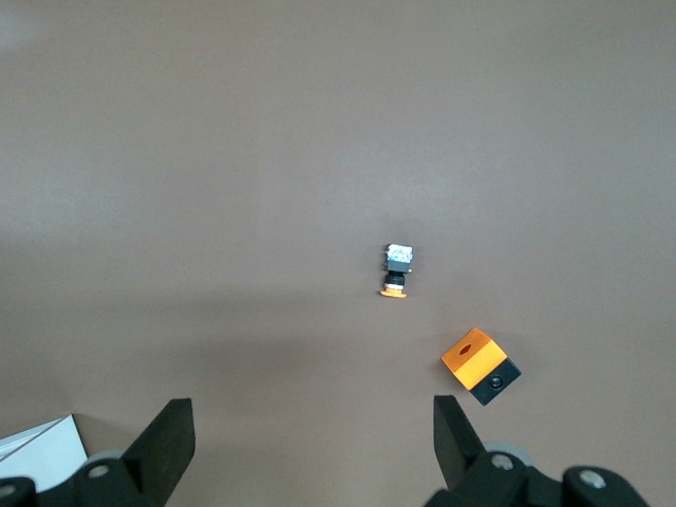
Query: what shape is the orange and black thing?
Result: Roughly a rectangular block
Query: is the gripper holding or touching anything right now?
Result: No, the gripper is open and doesn't appear to be holding anything.
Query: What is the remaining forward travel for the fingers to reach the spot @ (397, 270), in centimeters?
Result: Approx. 43.5 centimeters.
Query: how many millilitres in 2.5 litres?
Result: There are 2500 millilitres in 2.5 litres.
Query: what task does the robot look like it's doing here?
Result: It isn't clear, but it may be about to pick up one of the small items on the surface.
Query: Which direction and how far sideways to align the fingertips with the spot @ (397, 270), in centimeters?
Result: Close to 9.8 centimeters right.
